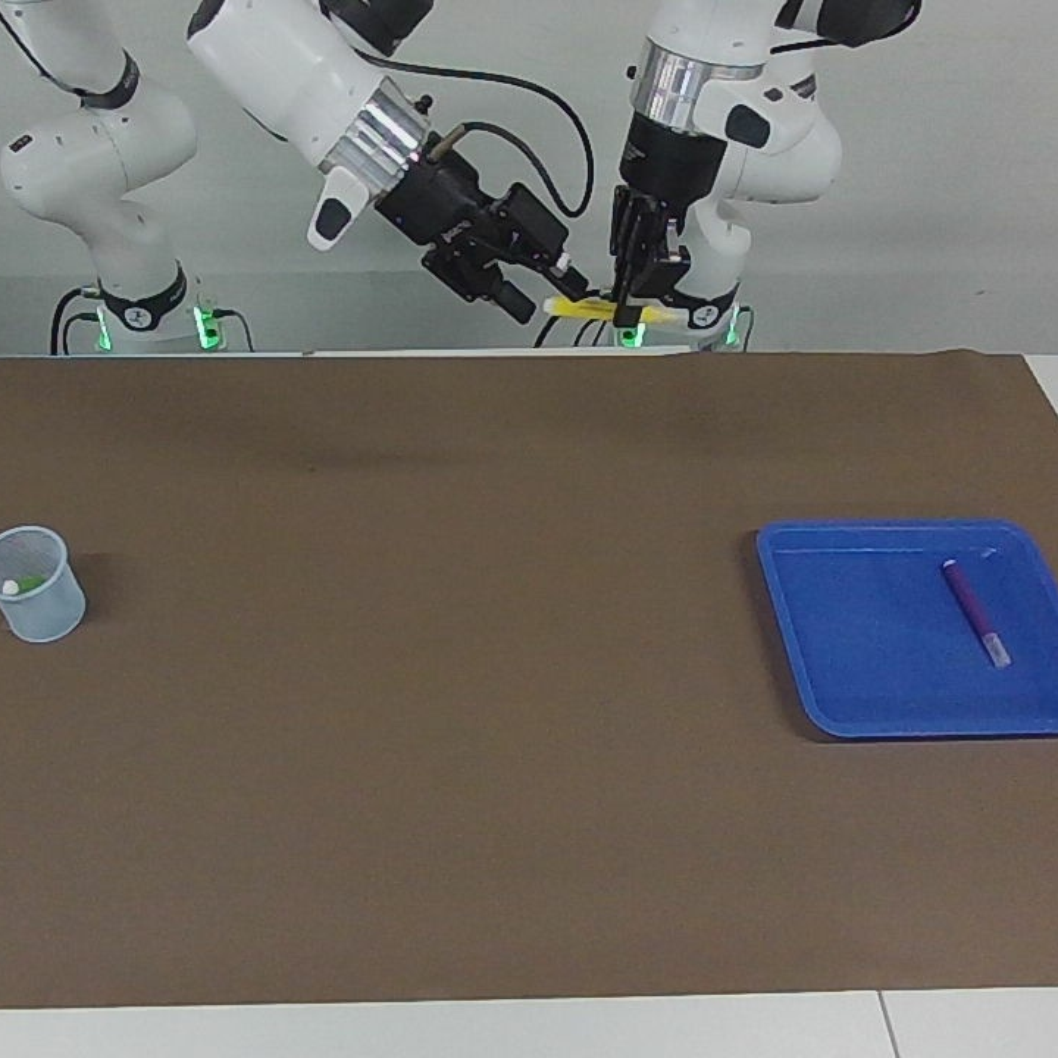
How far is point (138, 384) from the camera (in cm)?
120.9
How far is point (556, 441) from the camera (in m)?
1.164
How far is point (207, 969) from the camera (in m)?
0.798
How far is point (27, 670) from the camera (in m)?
0.961
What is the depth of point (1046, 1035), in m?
0.779
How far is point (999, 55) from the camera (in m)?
1.576
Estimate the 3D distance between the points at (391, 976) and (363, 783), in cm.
17.8
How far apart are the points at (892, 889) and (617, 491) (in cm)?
51.1
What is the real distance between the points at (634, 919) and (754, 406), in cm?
68.4
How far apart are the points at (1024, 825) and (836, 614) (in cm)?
26.4
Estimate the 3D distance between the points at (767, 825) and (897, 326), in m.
1.626
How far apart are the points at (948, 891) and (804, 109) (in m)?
0.704
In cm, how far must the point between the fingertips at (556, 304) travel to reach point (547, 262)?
6.7
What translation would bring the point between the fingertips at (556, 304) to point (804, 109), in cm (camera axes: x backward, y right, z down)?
13.7, 15.4, -10.2
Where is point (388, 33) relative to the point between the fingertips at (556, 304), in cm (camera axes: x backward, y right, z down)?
6.4, -14.0, -19.6
